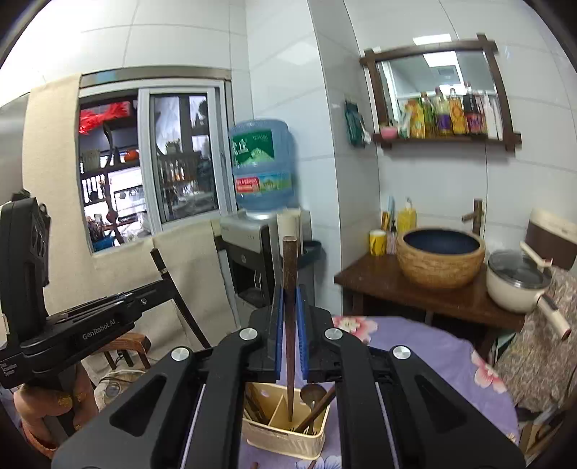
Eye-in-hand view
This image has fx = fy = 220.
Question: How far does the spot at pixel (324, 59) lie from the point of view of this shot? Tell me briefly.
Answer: About 0.71 meters.

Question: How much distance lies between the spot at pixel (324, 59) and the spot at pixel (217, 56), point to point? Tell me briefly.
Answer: 0.59 meters

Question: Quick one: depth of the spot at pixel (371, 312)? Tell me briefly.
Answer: That's 0.87 meters.

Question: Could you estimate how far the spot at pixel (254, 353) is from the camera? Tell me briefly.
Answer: The spot at pixel (254, 353) sits about 0.07 meters away.

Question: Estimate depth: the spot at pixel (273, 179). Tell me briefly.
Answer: It's about 0.86 meters away.

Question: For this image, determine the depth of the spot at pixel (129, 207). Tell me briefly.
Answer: About 0.87 meters from the camera.

